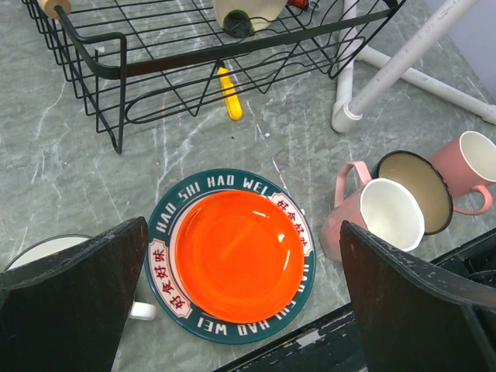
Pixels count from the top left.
(1) Cutting the print down the middle and keeping only the right piece, would you still have most of the pink mug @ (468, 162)?
Solution: yes
(2) Turned upside down, would this picture show the pink mug on the gripper's left?
Solution: yes
